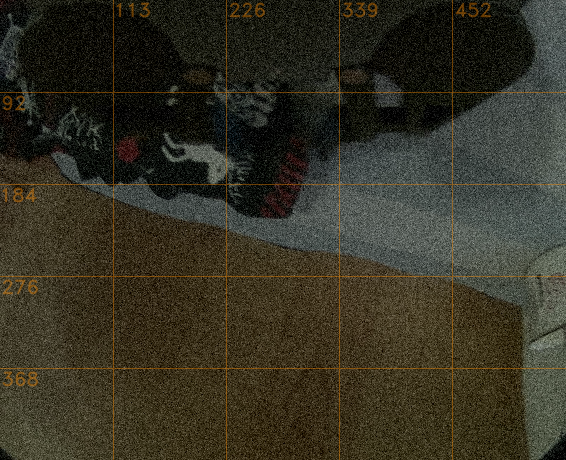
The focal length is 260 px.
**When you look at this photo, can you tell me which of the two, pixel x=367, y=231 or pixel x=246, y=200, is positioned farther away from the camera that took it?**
pixel x=367, y=231

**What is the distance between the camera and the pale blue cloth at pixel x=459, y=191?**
159 mm

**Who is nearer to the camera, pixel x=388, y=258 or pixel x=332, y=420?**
pixel x=332, y=420

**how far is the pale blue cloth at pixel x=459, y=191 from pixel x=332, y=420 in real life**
219 mm

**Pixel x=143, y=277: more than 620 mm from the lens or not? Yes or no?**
no

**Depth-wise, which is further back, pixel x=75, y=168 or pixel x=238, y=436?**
pixel x=75, y=168

